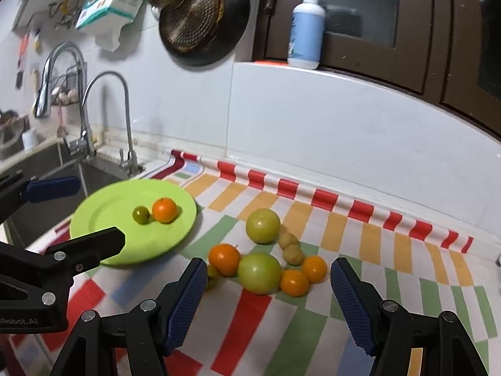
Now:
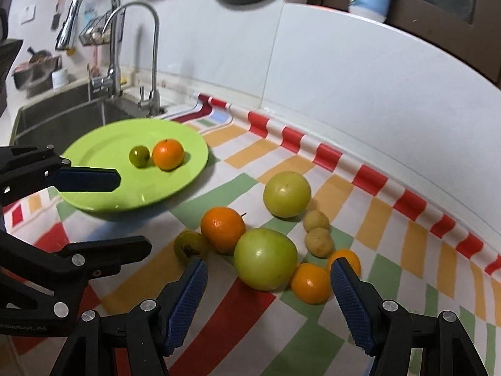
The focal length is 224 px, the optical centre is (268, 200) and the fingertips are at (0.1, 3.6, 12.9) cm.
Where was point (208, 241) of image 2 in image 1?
[217, 270]
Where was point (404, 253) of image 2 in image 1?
[362, 249]
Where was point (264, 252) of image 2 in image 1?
[258, 267]
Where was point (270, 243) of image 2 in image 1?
[261, 260]
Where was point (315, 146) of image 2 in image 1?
[276, 181]
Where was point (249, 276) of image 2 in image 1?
[252, 286]
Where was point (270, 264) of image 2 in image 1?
[264, 275]
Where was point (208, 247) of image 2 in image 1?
[218, 274]
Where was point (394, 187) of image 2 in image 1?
[344, 201]
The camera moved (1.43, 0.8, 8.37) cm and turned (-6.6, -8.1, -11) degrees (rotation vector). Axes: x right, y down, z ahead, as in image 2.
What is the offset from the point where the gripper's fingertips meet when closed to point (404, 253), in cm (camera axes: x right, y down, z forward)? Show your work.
In image 1: (362, 249)
Lens distortion: too large to triangulate
Depth ~ 23.5 cm
Right of the camera ~ 16.9 cm
Down from the camera ~ 6.6 cm
From the fingertips = (right, down, depth) - fingertips = (16.9, 6.6, 23.5) - (0.1, 3.6, 12.9) = (16.8, 3.0, 10.6) cm
Between the fingers? no
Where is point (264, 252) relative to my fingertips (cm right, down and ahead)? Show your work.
In image 1: (258, 267)
Lens distortion: too large to triangulate
Depth ~ 15.5 cm
Right of the camera = (x - centre x) * depth / focal length = (264 - 268) * 15.5 / 224 = -0.3 cm
Down from the camera = (y - centre y) * depth / focal length = (252 - 200) * 15.5 / 224 = 3.6 cm
From the fingertips = (right, down, depth) - fingertips = (-0.3, 3.6, 15.5) - (0.1, 3.6, 12.9) = (-0.4, 0.0, 2.6) cm
Between the fingers? no
